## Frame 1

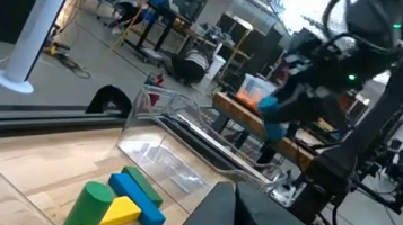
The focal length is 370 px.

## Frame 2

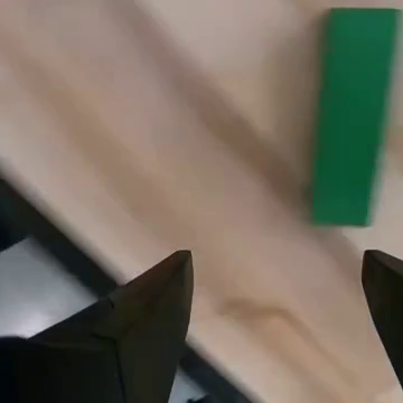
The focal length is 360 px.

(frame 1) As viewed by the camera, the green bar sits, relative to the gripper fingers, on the left.
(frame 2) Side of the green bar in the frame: right.
